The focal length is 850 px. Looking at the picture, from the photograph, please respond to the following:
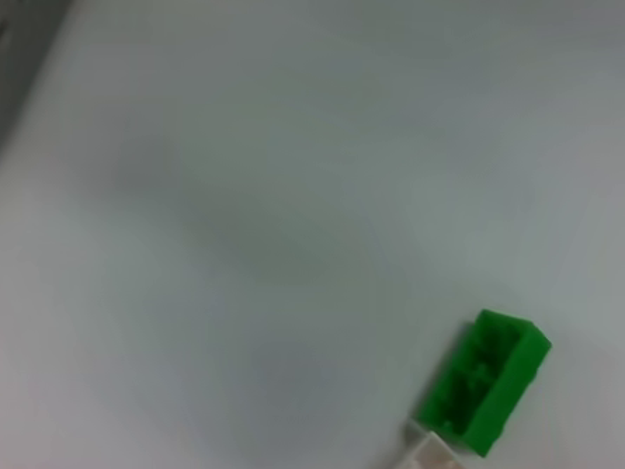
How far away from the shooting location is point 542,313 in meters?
0.211

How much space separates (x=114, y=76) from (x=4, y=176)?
37 mm

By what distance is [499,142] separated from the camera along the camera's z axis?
0.721ft

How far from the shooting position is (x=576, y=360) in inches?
8.24

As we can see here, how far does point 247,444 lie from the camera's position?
19.9 centimetres

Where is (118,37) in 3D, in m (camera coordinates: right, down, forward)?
(-0.049, -0.050, 0.217)

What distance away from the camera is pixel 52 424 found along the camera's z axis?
7.70 inches

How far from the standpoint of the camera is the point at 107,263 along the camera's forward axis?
0.672ft

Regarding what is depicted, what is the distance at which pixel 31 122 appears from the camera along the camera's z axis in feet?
0.689

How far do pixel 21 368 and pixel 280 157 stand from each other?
0.081 metres

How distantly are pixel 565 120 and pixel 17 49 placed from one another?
5.26 inches

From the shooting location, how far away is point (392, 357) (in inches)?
8.11

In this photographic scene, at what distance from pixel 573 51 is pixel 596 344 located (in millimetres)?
75

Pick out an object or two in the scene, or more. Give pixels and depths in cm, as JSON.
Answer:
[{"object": "green block", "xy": [485, 379], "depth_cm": 19.7}]

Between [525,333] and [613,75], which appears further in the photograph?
[613,75]

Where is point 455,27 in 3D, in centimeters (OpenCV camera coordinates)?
(3.7, -5.3, 22.5)
